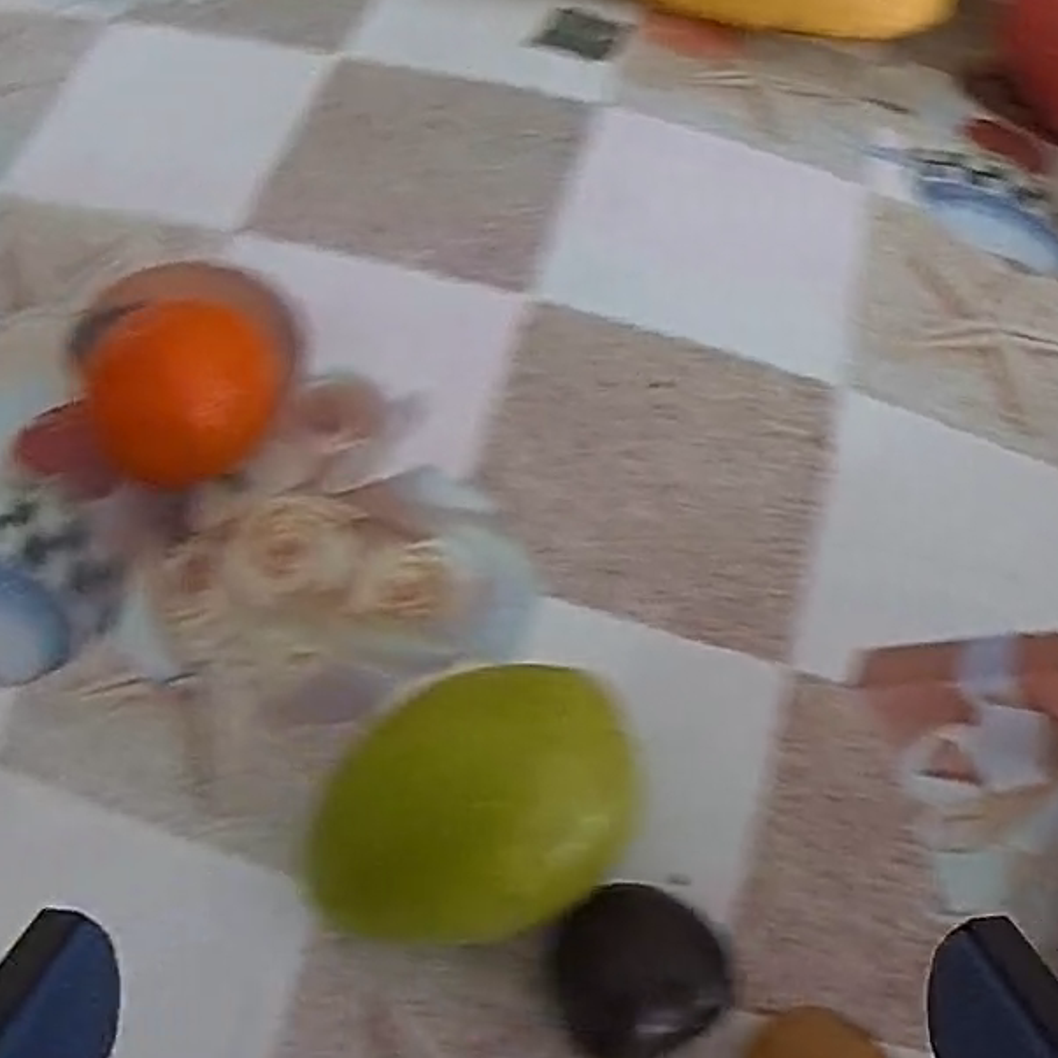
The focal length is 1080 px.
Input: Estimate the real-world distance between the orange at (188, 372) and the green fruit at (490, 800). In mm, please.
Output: 90 mm
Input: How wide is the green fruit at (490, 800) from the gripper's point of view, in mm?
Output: 46 mm
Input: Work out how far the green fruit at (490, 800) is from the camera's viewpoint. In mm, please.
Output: 148 mm
